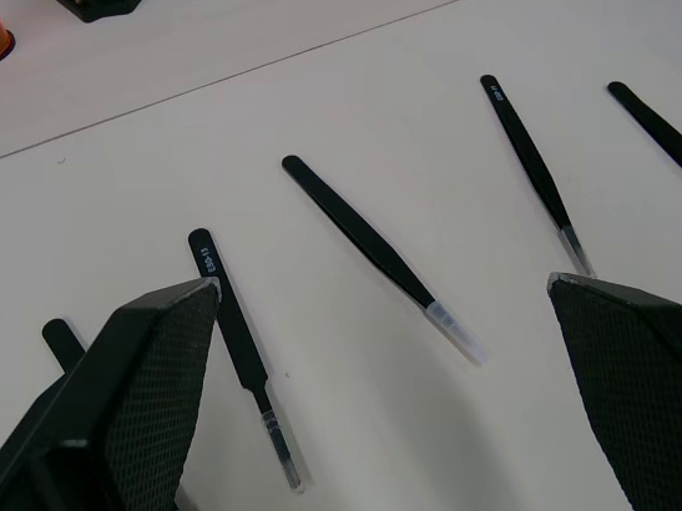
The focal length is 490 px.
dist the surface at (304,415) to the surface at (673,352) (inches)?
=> Going straight from the surface at (304,415) to the surface at (673,352) covers 4.3 inches.
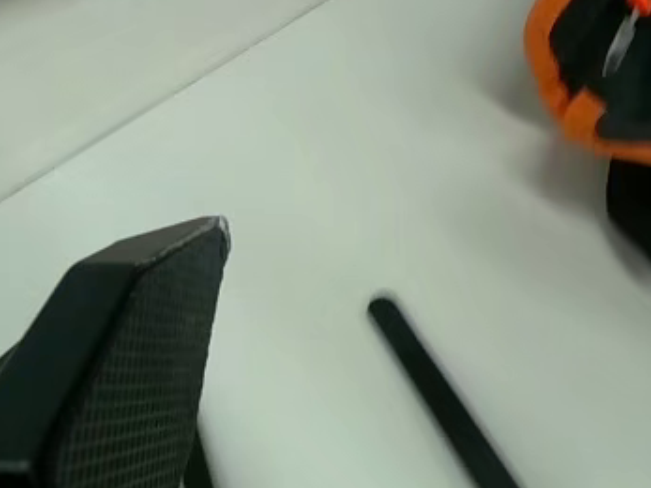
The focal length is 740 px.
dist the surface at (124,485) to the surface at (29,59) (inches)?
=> Going straight from the surface at (124,485) to the surface at (29,59) covers 10.0 inches.
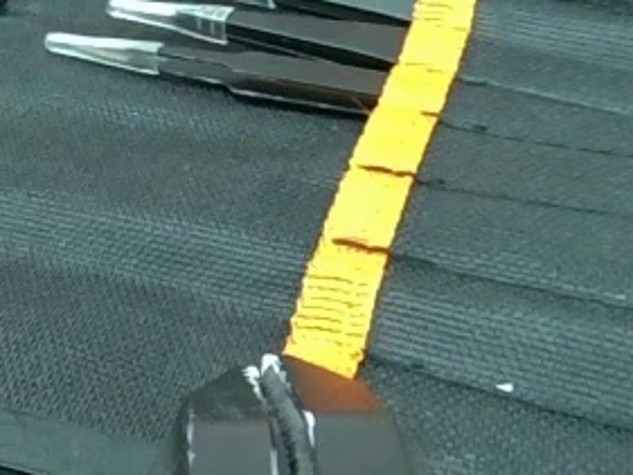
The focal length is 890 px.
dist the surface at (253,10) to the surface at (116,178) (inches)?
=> Going straight from the surface at (253,10) to the surface at (116,178) covers 2.2 inches.
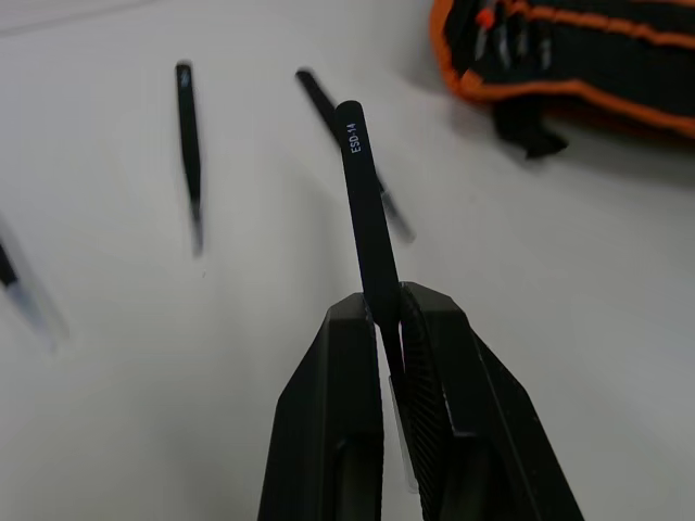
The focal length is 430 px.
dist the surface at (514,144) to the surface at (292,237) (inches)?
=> Going straight from the surface at (514,144) to the surface at (292,237) covers 4.2 inches.
